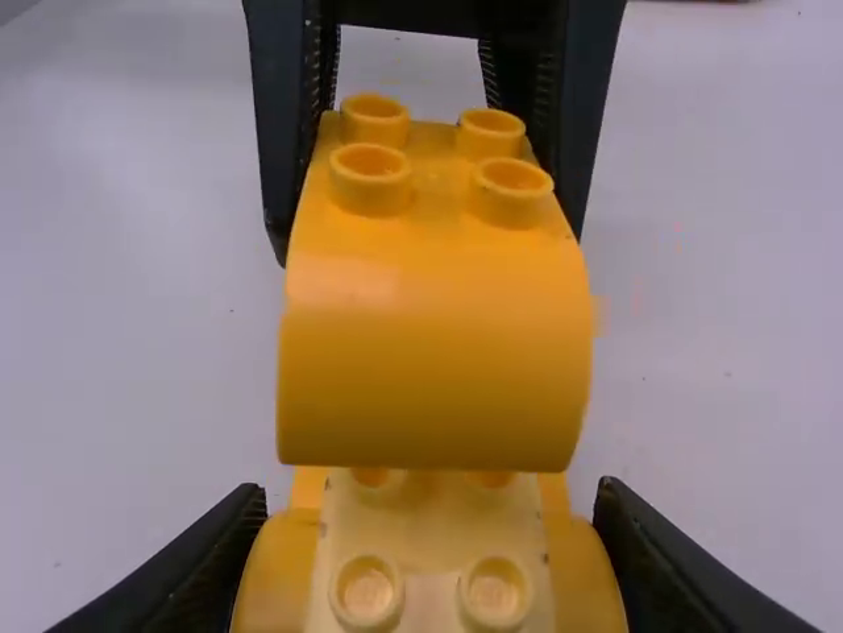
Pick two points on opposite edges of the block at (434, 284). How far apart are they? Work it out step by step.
Real size ≈ 3.1 cm
Edges: (286, 277), (588, 292)
Apparent size = √((588 - 286)² + (292 - 277)²) = 302 px
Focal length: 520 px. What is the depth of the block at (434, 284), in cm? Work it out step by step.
Depth = focal length · real size / apparent size = 520 · 3.1 / 302 = 5.3 cm
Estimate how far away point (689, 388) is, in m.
0.134
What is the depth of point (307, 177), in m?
0.064
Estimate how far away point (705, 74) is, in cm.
25.9
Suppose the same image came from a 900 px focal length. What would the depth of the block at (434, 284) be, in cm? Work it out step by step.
Depth = focal length · real size / apparent size = 900 · 3.1 / 302 = 9.2 cm
